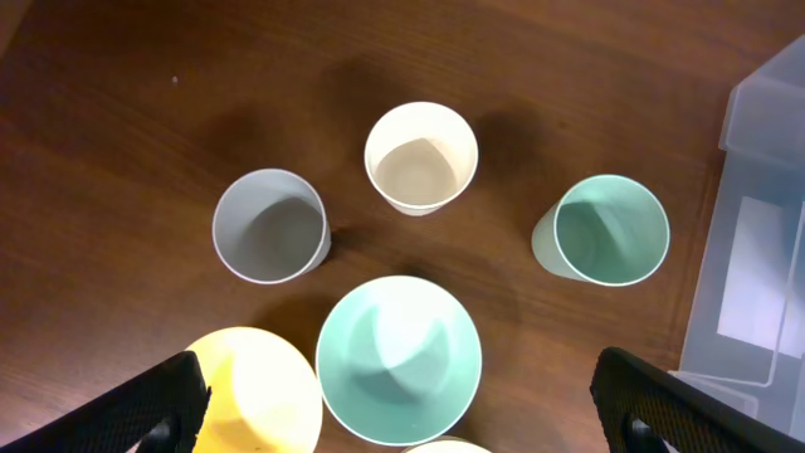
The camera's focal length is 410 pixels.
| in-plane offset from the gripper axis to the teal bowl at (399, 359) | left: 0.3 centimeters, then down: 17.5 centimeters |
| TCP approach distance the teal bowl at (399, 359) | 18.6 centimeters |
